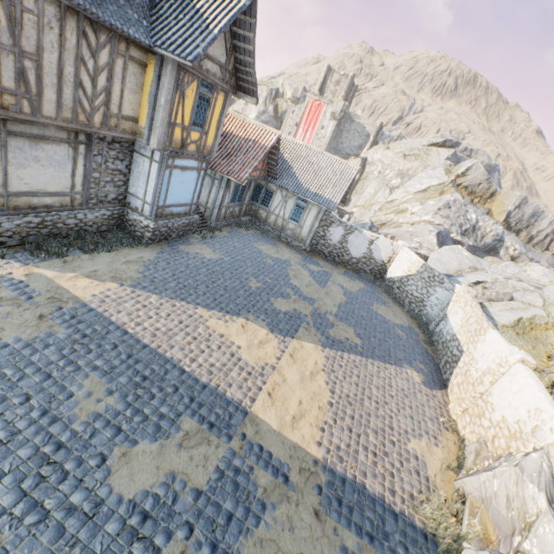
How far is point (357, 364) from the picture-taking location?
1062 cm

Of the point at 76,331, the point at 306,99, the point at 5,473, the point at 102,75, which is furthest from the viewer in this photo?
the point at 306,99

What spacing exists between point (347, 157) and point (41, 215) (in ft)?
162

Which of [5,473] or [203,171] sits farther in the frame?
[203,171]

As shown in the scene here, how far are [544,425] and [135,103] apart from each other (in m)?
15.5

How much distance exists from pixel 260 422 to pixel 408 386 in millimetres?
6614

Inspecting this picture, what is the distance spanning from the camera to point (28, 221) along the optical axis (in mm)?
8961

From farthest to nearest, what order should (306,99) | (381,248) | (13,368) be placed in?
1. (306,99)
2. (381,248)
3. (13,368)

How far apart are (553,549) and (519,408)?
3.49 meters

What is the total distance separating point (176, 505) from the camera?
4918mm

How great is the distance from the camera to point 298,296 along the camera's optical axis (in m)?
13.6

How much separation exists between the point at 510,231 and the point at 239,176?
31852 mm

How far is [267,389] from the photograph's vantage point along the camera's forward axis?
792 cm

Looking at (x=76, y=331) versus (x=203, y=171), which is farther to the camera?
(x=203, y=171)

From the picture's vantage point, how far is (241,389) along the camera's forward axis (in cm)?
758

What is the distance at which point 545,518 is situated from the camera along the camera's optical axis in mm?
5391

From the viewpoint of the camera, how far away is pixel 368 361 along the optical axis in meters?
11.1

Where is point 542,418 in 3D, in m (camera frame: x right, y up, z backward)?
(6.72, -3.58, -7.02)

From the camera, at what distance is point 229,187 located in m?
16.3

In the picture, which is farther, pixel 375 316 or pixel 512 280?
pixel 512 280

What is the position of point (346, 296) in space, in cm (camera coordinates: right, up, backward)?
(399, -111, -1584)

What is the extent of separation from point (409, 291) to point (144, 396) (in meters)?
16.6

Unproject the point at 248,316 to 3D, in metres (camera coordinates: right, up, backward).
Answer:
(-1.08, -1.51, -10.60)
